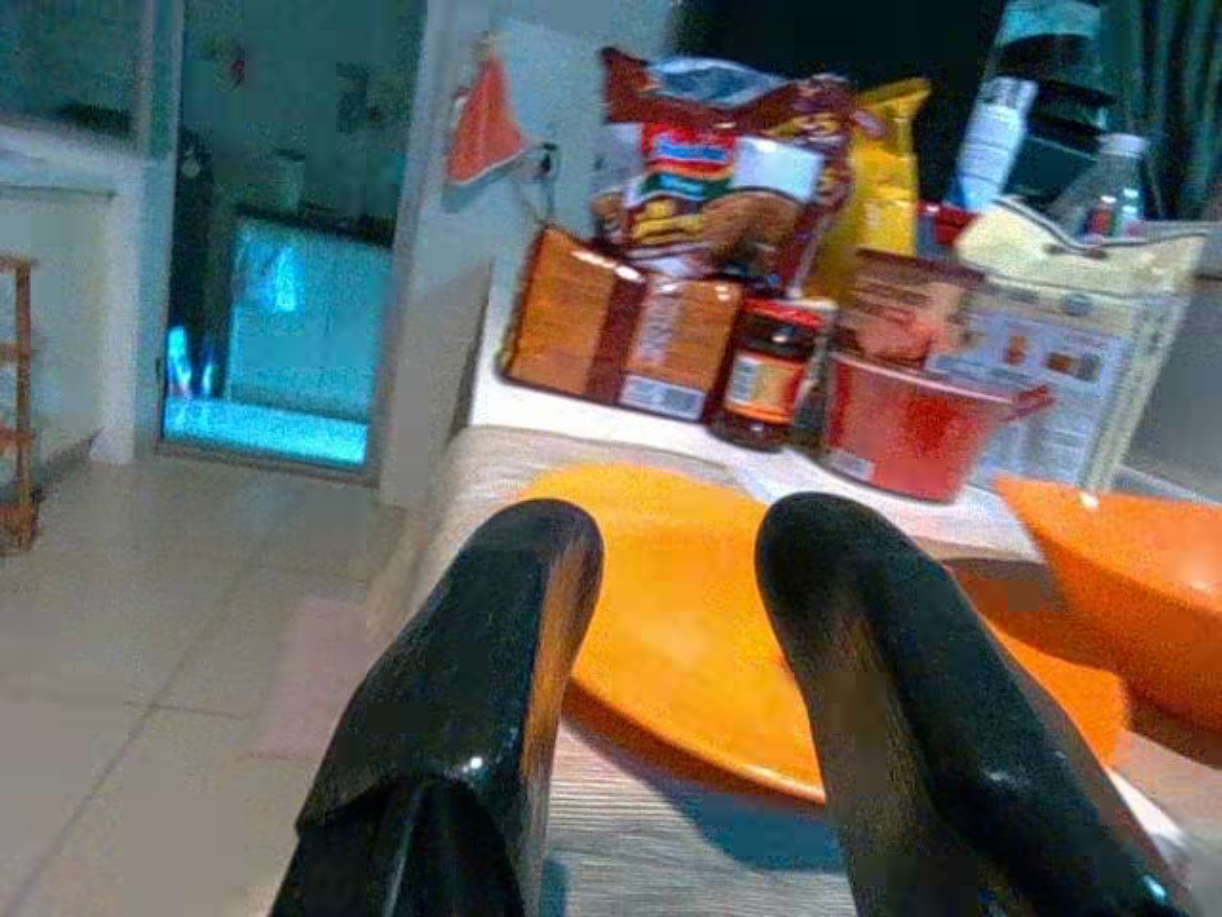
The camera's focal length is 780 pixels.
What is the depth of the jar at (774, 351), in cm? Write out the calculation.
True span ≈ 11.1 cm
Opposite edges: (751, 445), (788, 301)
Span in the image = √((788 - 751)² + (445 - 301)²) = 149 px
Depth = focal length · true span / span in the image = 780 · 11.1 / 149 = 58.1 cm
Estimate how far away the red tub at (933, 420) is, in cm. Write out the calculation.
True span ≈ 8.0 cm
Opposite edges: (921, 497), (941, 378)
Span in the image = √((941 - 921)² + (497 - 378)²) = 121 px
Depth = focal length · true span / span in the image = 780 · 8.0 / 121 = 51.6 cm
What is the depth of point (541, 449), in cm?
44.2
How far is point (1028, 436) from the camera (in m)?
0.59
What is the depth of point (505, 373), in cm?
59.6
